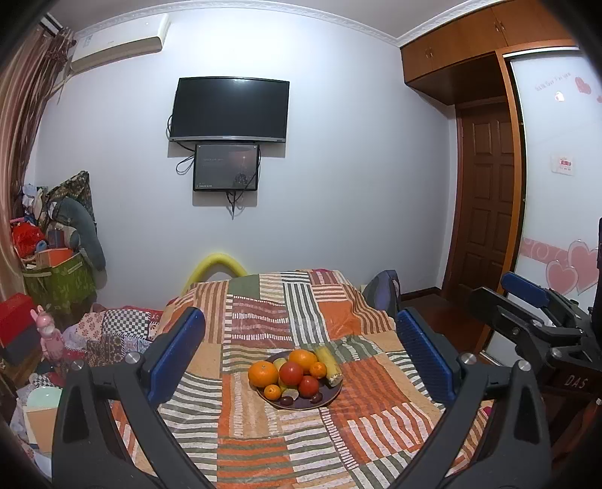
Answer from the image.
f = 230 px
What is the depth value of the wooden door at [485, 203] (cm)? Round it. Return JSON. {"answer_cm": 160}
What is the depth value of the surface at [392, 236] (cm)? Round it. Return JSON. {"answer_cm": 185}
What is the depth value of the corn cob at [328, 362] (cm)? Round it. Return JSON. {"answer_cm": 46}
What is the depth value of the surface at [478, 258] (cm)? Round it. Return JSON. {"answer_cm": 171}
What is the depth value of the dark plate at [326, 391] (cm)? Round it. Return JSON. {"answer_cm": 42}
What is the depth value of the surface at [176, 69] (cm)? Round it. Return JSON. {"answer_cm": 105}
